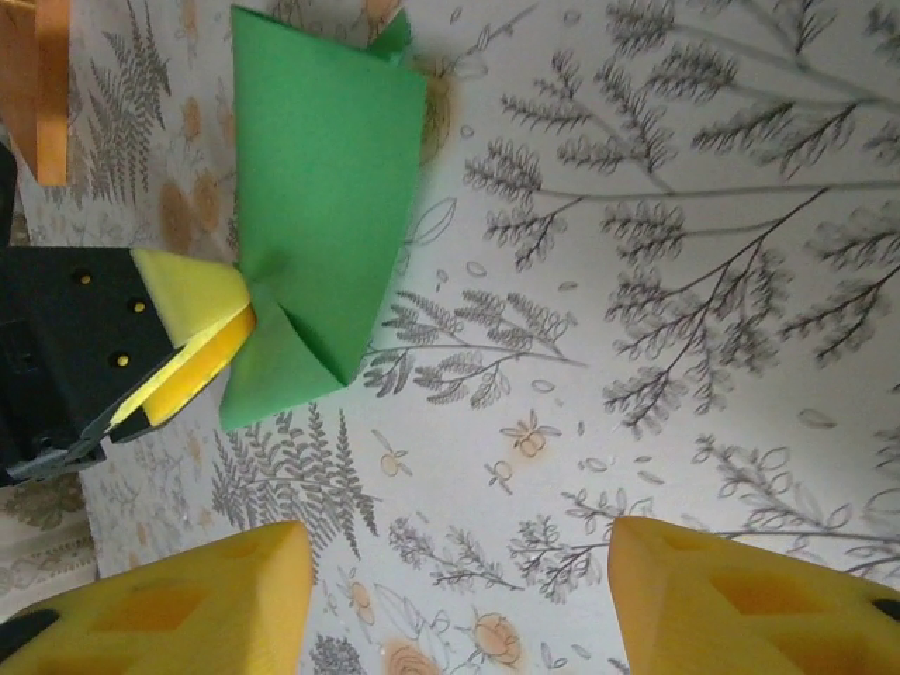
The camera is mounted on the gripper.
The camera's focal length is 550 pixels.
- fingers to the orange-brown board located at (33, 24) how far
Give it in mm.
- 434 mm
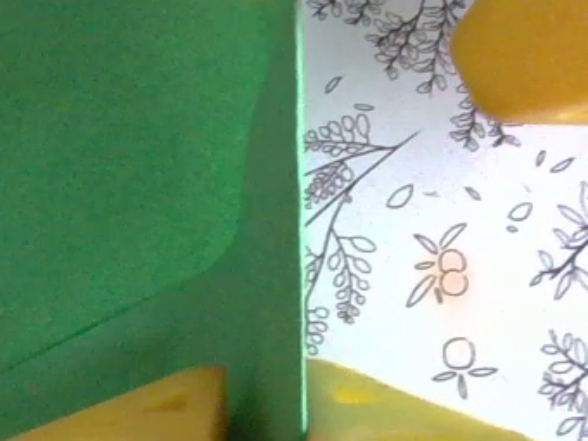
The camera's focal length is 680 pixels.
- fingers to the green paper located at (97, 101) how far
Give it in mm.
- 68 mm
